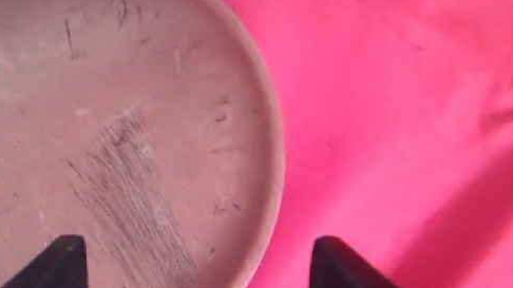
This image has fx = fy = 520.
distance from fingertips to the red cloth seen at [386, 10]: 11 cm.
